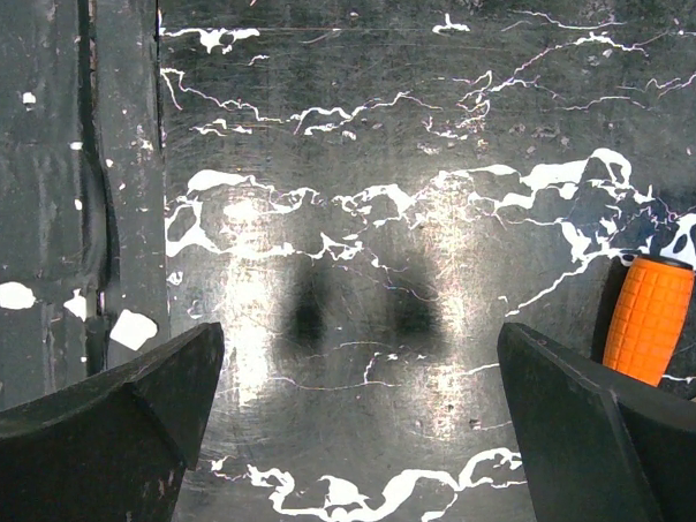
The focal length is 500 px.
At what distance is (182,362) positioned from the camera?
11.9cm

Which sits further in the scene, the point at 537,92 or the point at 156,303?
the point at 156,303

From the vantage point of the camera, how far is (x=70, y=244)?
0.777ft

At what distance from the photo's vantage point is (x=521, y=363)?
0.408ft

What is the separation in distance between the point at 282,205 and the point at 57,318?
11.9cm

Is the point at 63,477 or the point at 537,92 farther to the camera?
the point at 537,92

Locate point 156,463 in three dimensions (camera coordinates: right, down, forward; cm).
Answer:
(-4.0, 4.2, 10.4)

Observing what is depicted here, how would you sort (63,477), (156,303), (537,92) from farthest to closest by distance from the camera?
(156,303), (537,92), (63,477)

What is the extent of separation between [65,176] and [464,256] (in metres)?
0.189

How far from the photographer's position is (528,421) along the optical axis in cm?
12.0

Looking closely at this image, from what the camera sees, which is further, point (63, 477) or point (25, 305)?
point (25, 305)

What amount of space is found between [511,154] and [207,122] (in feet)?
0.457

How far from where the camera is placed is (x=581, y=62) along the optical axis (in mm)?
225

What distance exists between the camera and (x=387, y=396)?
0.233 m

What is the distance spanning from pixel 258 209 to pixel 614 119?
0.556 feet

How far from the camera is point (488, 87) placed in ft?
0.743

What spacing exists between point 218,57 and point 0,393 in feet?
0.614

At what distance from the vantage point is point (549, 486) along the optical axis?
0.107 meters

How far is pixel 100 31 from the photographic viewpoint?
23.6cm

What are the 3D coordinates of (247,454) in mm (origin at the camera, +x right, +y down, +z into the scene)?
(-47, 91, 235)

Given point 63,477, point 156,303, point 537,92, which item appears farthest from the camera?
point 156,303

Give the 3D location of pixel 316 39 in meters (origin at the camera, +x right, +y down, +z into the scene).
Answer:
(-0.014, -0.100, 0.227)

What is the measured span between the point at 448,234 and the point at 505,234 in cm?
2.6
